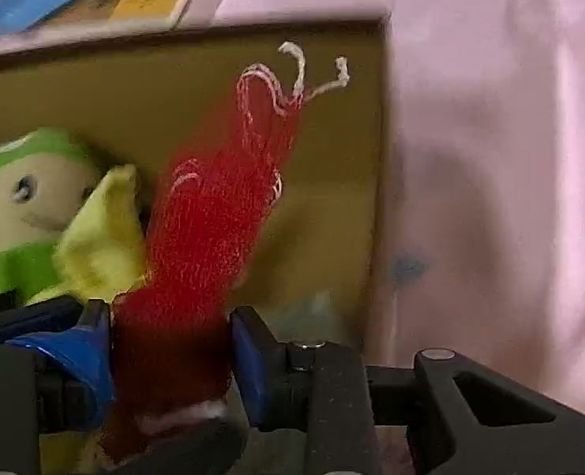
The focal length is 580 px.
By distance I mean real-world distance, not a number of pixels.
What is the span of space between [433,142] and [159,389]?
217 mm

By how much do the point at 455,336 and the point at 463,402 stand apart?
6.75 inches

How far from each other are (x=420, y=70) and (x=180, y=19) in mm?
180

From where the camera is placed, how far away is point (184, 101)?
0.833ft

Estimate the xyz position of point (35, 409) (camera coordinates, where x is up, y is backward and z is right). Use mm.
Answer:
(-23, -70, -33)

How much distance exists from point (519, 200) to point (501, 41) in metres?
0.11

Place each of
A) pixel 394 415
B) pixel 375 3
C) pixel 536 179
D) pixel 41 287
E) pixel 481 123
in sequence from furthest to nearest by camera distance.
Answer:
pixel 375 3
pixel 481 123
pixel 536 179
pixel 41 287
pixel 394 415

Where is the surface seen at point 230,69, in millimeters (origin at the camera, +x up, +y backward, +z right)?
(69, -234, -24)

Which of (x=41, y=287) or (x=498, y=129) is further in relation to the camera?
(x=498, y=129)

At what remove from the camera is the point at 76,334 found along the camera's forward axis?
0.10 m

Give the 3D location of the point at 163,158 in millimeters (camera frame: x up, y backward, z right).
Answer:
(40, -286, -64)

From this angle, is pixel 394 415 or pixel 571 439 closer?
pixel 571 439

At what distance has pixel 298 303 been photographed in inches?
10.44

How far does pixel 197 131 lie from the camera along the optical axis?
268mm

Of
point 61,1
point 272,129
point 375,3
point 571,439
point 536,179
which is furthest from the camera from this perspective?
point 61,1

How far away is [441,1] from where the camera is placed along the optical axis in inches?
13.94

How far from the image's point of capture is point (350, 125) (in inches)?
9.62

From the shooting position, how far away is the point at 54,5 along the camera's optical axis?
1.375 ft

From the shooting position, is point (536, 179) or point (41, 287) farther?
point (536, 179)

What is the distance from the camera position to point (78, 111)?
0.27m

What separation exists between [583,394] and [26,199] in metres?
0.26

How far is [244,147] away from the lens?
14.1cm

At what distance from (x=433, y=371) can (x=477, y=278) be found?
17.7 centimetres
